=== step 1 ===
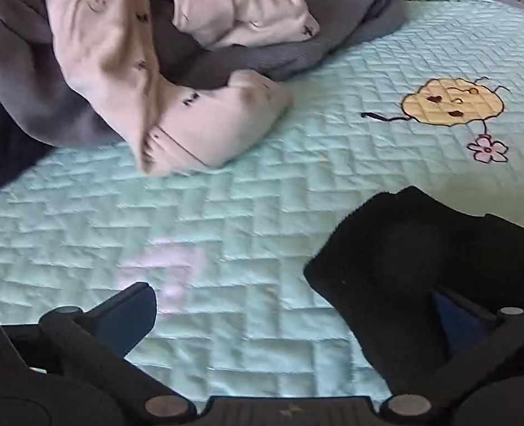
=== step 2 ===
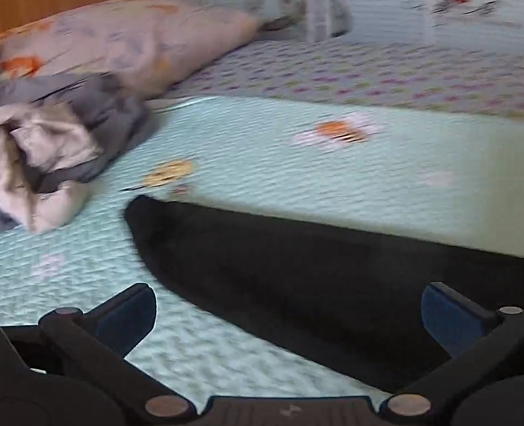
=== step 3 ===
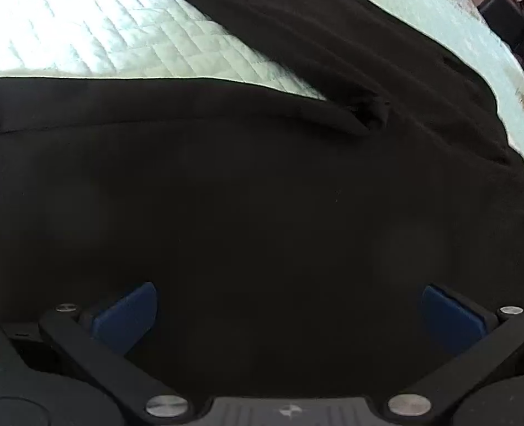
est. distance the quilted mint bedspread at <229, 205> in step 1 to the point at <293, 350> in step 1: 102 mm
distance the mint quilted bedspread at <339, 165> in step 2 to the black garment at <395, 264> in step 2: 250 mm
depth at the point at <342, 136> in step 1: 283 mm
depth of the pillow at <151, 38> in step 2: 1061 mm
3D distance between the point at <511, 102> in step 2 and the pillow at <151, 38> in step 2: 963 mm
